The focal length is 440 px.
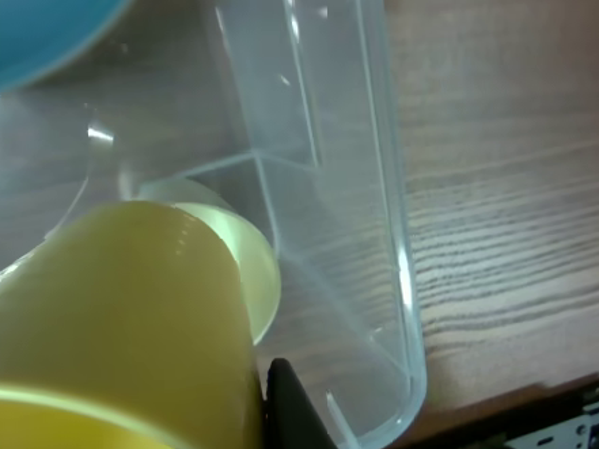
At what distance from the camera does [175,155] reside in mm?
241

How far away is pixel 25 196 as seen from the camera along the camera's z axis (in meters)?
0.223

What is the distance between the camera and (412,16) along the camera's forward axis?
0.846ft

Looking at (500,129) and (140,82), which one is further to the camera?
(500,129)

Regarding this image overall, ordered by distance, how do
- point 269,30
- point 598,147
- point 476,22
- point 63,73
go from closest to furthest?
point 63,73
point 269,30
point 476,22
point 598,147

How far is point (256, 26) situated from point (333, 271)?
0.158 meters

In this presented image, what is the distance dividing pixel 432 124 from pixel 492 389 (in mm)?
237

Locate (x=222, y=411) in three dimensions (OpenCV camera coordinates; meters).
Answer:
(-0.011, 0.027, 0.062)

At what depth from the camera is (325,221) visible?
283 millimetres

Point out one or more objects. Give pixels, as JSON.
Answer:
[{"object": "yellow cup", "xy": [72, 345]}]

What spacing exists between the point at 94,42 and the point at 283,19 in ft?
0.324

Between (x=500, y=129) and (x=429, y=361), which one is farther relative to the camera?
(x=429, y=361)

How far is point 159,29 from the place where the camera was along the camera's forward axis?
8.60 inches

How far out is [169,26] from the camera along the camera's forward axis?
220mm

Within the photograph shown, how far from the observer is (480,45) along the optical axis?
0.908ft

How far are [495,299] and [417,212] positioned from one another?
10.7 centimetres

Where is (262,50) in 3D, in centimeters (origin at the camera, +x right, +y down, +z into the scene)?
(-2.0, -9.4, 23.8)

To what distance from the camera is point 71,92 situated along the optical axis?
0.214 meters
